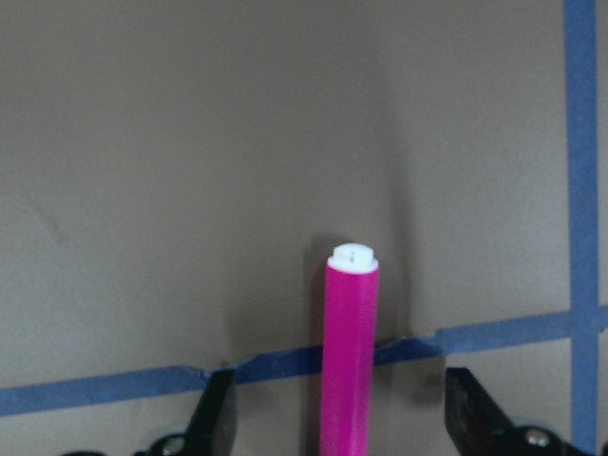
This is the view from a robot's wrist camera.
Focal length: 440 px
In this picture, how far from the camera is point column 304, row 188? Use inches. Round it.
about 6 inches
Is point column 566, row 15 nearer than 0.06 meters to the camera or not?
no
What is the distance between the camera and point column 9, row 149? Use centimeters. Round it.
about 13 centimeters
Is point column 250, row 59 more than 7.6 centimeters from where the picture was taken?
yes
